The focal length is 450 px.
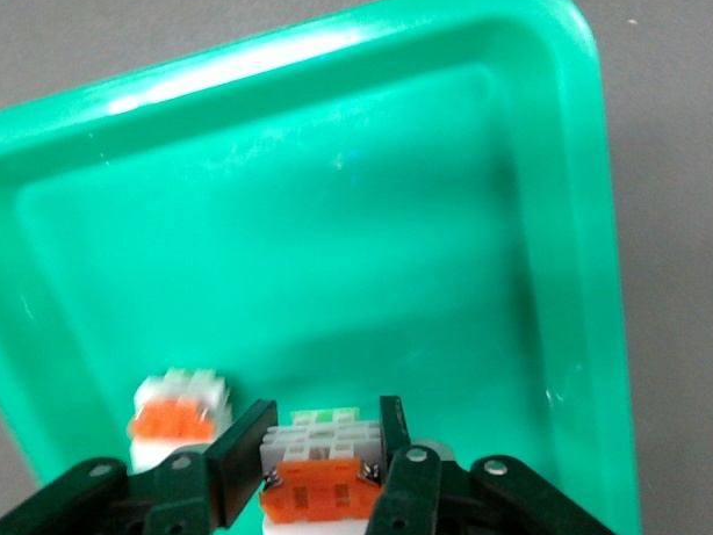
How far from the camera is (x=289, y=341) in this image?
0.694ft

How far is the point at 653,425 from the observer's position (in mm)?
221

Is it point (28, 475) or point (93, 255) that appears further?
point (28, 475)

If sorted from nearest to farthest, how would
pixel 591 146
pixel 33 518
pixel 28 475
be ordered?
1. pixel 33 518
2. pixel 591 146
3. pixel 28 475

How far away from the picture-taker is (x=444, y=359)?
0.212 meters

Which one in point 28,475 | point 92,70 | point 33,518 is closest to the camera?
point 33,518

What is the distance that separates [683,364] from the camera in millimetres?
212

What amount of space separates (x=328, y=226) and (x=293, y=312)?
0.044 meters

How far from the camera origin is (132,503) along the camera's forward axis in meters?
0.103

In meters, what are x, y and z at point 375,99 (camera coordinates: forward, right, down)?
(0.181, 0.008, -0.067)

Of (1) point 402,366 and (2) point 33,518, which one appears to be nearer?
(2) point 33,518

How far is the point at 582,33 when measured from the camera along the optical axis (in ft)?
0.479

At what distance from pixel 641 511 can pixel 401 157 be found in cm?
22.5

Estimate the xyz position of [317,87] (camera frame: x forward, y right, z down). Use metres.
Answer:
(0.169, -0.015, -0.068)

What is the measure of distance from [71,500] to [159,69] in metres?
0.134

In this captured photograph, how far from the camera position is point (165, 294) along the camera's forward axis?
20.6 centimetres

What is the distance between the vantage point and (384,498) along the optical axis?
0.307 feet

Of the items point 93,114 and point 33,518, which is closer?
point 33,518

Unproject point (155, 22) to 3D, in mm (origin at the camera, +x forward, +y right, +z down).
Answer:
(176, -79, -96)

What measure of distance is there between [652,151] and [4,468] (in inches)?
13.79

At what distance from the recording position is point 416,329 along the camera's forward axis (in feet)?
0.683

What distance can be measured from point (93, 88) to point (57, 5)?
4.9 centimetres
